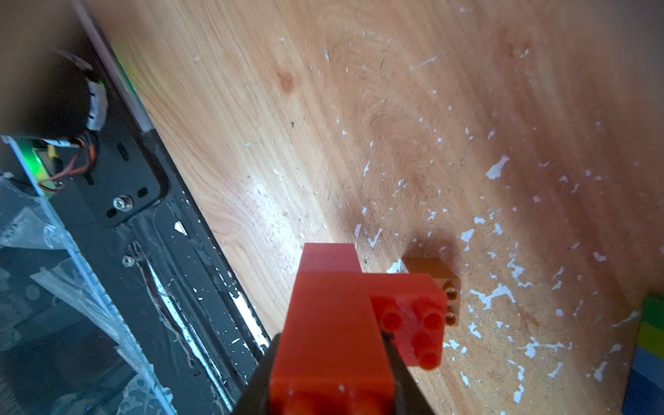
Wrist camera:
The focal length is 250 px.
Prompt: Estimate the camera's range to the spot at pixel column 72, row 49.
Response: 197 millimeters

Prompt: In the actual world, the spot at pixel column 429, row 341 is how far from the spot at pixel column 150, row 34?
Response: 274 millimeters

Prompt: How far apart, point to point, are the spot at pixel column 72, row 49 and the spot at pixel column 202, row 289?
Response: 209 millimeters

